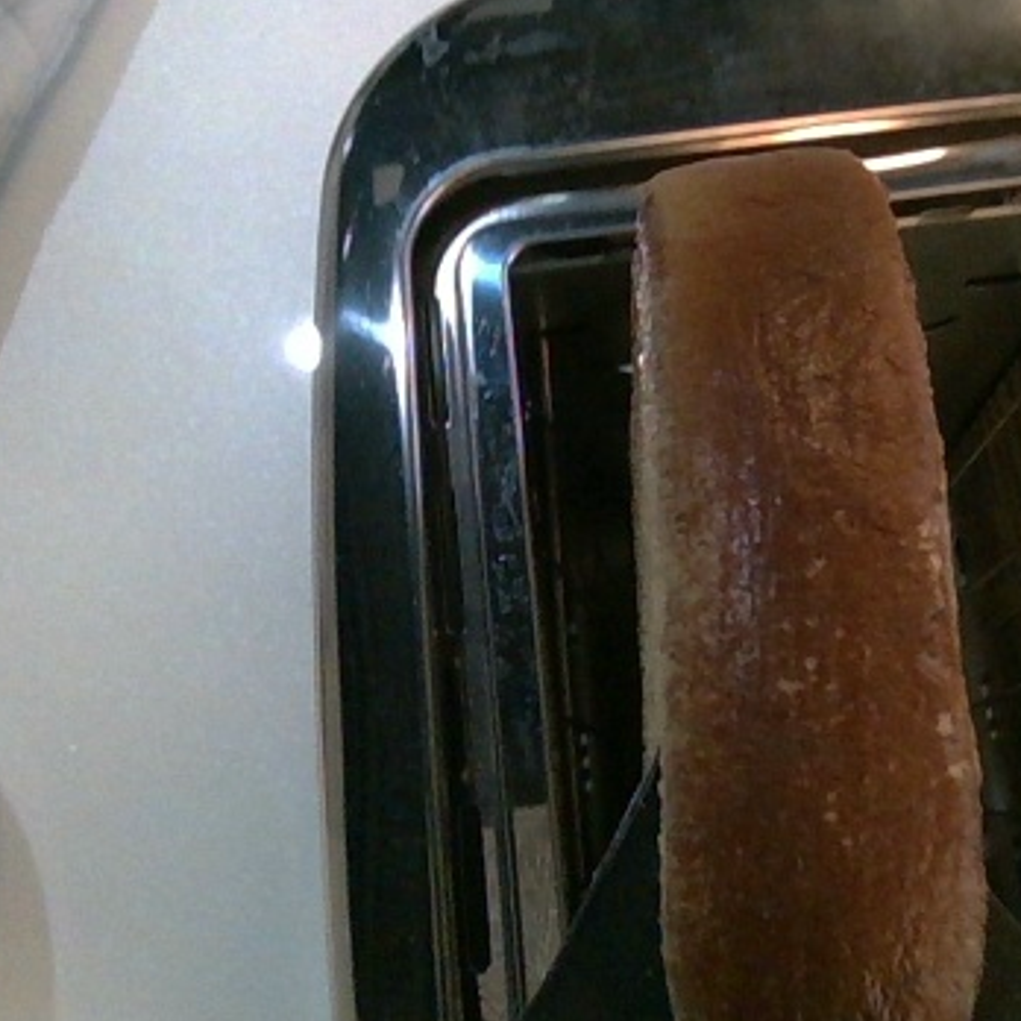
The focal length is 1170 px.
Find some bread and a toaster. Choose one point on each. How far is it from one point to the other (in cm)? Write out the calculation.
Bread: at (796, 641), depth ≈ 6.6 cm
Toaster: at (379, 641), depth ≈ 16.2 cm
Difference across the image ≈ 4.9 cm
Depth difference = 16.2 - 6.6 = 9.6 cm
Total distance = sqrt(difference across the image^2 + depth difference^2) = sqrt(4.9^2 + 9.6^2) = 10.8 cm
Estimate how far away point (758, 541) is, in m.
0.068
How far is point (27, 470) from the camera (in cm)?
36.9
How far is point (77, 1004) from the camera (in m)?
0.322
